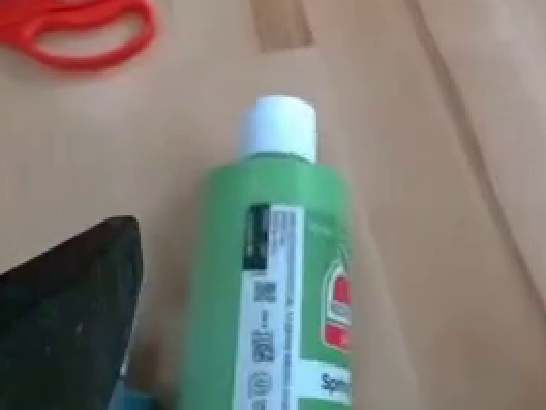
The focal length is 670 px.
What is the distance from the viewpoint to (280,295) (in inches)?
7.50

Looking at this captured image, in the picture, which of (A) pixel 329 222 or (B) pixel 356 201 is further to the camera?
(B) pixel 356 201

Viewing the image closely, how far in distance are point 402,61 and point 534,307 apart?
0.111 m

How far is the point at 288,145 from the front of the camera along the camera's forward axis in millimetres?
216

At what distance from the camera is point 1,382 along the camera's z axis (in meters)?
0.072

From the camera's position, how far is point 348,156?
0.258 metres

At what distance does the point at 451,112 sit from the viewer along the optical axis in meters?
0.263

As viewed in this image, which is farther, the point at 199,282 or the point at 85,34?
the point at 85,34

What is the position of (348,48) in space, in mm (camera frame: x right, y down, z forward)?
(32, -66, 278)

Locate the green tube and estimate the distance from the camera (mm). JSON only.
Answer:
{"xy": [267, 332], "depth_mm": 188}

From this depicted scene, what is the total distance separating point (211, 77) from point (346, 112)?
57mm

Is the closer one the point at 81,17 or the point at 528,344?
the point at 528,344

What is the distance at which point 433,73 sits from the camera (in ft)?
0.888

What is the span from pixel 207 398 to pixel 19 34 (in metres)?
0.173

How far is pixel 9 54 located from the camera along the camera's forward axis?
0.922ft

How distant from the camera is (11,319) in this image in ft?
0.243

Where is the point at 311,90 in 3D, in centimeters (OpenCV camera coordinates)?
(1.6, -4.7, 27.0)

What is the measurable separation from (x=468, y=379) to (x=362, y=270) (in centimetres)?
5.0
